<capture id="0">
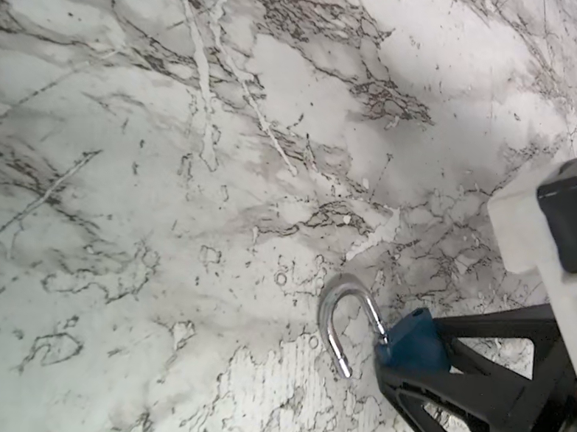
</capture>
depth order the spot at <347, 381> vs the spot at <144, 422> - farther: the spot at <347, 381>
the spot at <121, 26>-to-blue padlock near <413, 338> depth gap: 1.5 inches
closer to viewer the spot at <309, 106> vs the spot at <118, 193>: the spot at <118, 193>
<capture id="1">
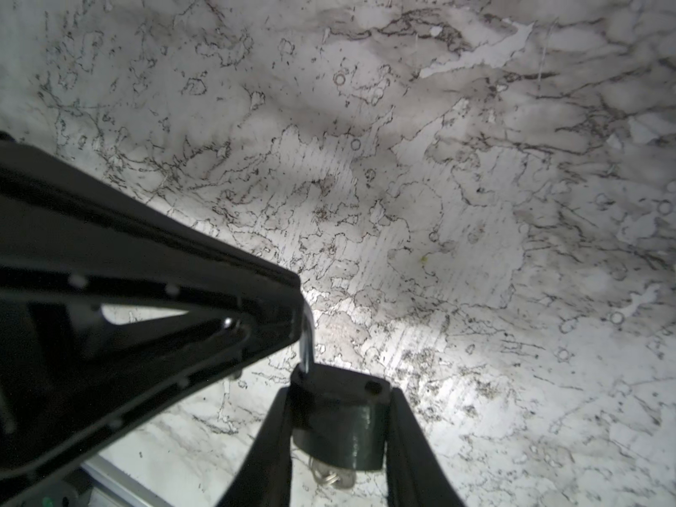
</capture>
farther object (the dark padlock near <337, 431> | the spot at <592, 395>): the spot at <592, 395>
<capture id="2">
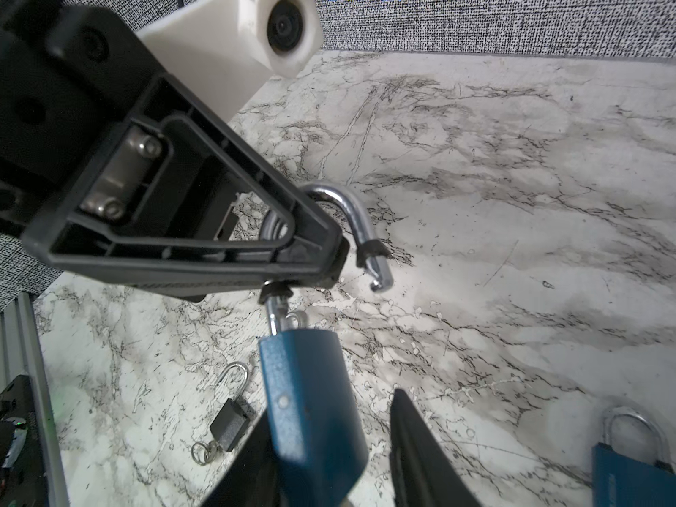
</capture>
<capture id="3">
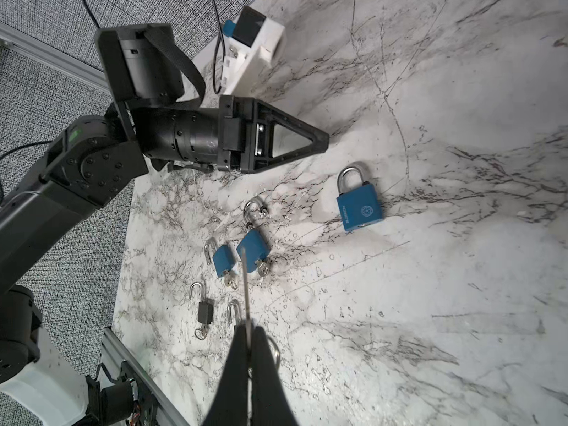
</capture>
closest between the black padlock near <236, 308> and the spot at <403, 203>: the spot at <403, 203>
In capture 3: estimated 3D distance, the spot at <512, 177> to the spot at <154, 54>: 11.7 inches
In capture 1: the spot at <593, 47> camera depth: 4.4 inches
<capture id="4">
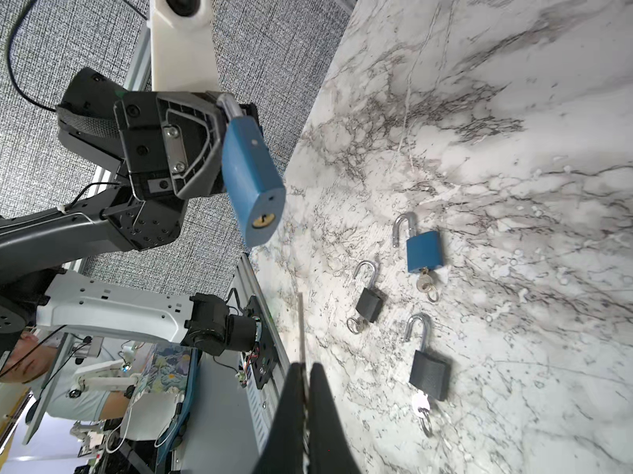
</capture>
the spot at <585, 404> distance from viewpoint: 6.6 inches
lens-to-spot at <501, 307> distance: 8.5 inches
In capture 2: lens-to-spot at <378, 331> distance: 10.5 inches
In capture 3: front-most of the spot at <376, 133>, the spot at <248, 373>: the spot at <248, 373>
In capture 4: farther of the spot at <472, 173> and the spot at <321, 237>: the spot at <321, 237>
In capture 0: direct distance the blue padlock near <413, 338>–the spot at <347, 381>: 1.5 inches
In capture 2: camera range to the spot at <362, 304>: 11.2 inches
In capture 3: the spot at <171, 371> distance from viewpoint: 16.9 inches
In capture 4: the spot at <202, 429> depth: 26.0 inches
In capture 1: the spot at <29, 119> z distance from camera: 7.6 inches
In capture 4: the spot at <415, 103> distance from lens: 14.5 inches
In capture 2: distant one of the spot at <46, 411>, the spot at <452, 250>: the spot at <46, 411>
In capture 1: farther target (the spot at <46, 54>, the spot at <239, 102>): the spot at <46, 54>
